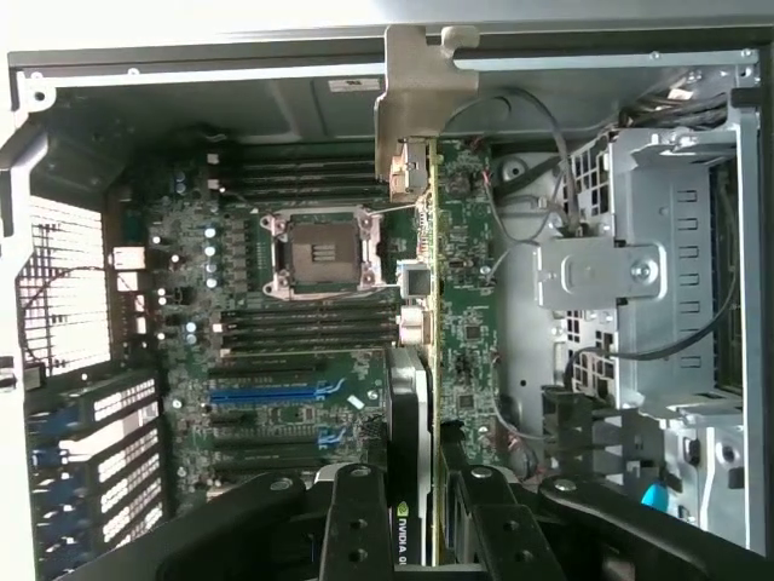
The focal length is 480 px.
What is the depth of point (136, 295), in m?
0.383
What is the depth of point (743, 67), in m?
0.259
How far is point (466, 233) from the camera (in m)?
0.403
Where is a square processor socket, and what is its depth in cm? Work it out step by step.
Location: (323, 248)
Edges: (272, 255), (376, 251)
Size in pixels = sqrt((376 - 272)**2 + (255 - 251)**2) = 104 px
Real size ~ 8.6 cm
Distance from the camera = focal length * real size / size in pixels = 480 * 8.6 / 104 = 39.7 cm
